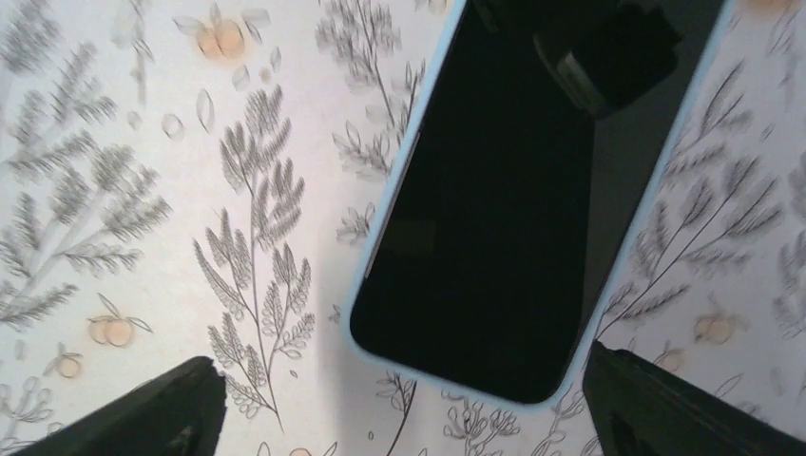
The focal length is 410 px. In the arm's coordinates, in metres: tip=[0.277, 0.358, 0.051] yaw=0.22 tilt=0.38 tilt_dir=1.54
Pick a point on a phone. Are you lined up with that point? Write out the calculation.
Phone: pixel (513, 195)
Going straight down, the gripper lands at: (403, 329)
Error right in the image ~ 0.034 m
Error up in the image ~ 0.042 m
Image right, in the arm's axes = (cos(yaw), sin(yaw)) = (cos(0.22), sin(0.22)) = (0.976, 0.218)
Image up, in the arm's axes = (-sin(yaw), cos(yaw)) = (-0.218, 0.976)
Move = error right * image right + error up * image up = 0.034 * (0.976, 0.218) + 0.042 * (-0.218, 0.976) = (0.024, 0.048) m
New position = tip + move = (0.277, 0.358) + (0.024, 0.048) = (0.301, 0.406) m
Length of the move = sqrt(0.024**2 + 0.048**2) = 0.054 m
Lined up (within 0.02 m)? 0.054 >= 0.02, so no
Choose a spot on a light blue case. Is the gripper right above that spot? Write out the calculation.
Light blue case: pixel (457, 389)
Going straight down, the gripper lands at: (403, 329)
Error right in the image ~ 0.018 m
Error up in the image ~ -0.021 m
Image right, in the arm's axes = (cos(yaw), sin(yaw)) = (cos(0.22), sin(0.22)) = (0.976, 0.218)
Image up, in the arm's axes = (-sin(yaw), cos(yaw)) = (-0.218, 0.976)
Move = error right * image right + error up * image up = 0.018 * (0.976, 0.218) + (-0.021) * (-0.218, 0.976) = (0.022, -0.017) m
New position = tip + move = (0.277, 0.358) + (0.022, -0.017) = (0.299, 0.341) m
Length of the move = sqrt(0.022**2 + (-0.017)**2) = 0.028 m
Lined up (within 0.02 m)? 0.028 >= 0.02, so no
